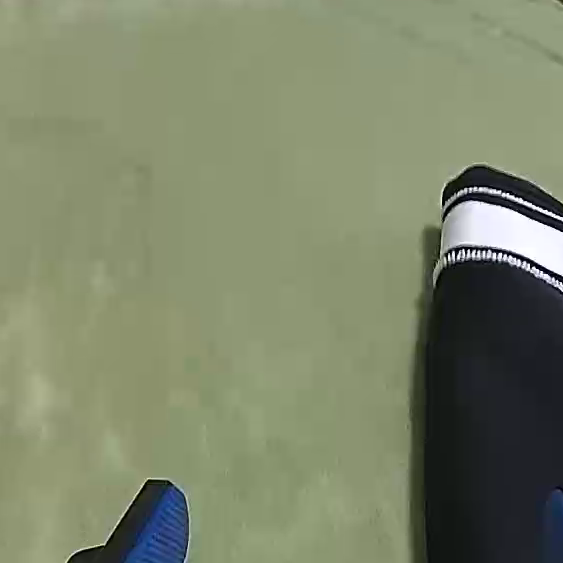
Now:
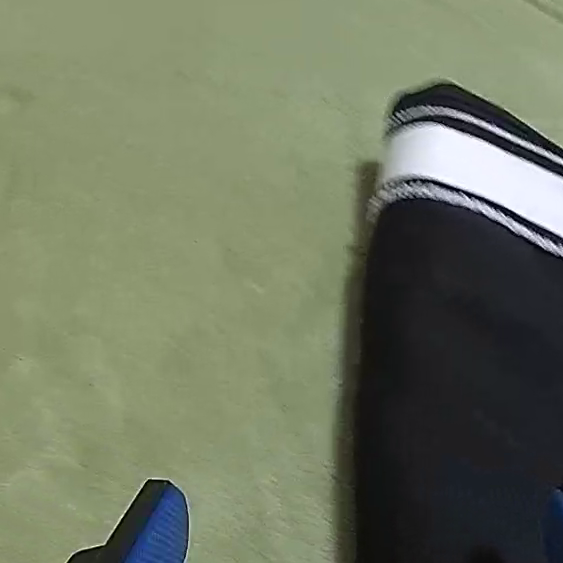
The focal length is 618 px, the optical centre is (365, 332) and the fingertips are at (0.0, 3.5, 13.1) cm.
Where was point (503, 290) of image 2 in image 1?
[549, 334]
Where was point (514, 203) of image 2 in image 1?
[558, 262]
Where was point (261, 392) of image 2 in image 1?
[355, 422]
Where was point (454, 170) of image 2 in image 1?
[497, 239]
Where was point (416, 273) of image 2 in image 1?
[469, 327]
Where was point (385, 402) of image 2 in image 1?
[448, 433]
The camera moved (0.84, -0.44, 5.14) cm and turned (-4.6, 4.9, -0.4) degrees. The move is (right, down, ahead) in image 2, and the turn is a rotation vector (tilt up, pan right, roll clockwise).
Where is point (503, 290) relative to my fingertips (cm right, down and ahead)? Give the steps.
In image 1: (549, 334)
Lens distortion: too large to triangulate
Depth ≈ 17.8 cm
Right of the camera = (x - centre x) * depth / focal length = (503 - 365) * 17.8 / 618 = 4.0 cm
Down from the camera = (y - centre y) * depth / focal length = (290 - 332) * 17.8 / 618 = -1.2 cm
From the fingertips = (right, down, depth) - fingertips = (4.0, -1.2, 17.8) - (0.0, 3.5, 13.1) = (4.0, -4.7, 4.7) cm
If I closed now, would that point be between the fingertips? no
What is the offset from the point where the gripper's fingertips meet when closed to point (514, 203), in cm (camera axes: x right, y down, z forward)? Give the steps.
In image 1: (558, 262)
Lens distortion: too large to triangulate
Depth ≈ 20.7 cm
Right of the camera ≈ 5.2 cm
Down from the camera ≈ -4.5 cm
From the fingertips = (right, down, depth) - fingertips = (5.2, -4.5, 20.7) - (0.0, 3.5, 13.1) = (5.2, -8.0, 7.6) cm
If I closed now, would that point be between the fingertips? no
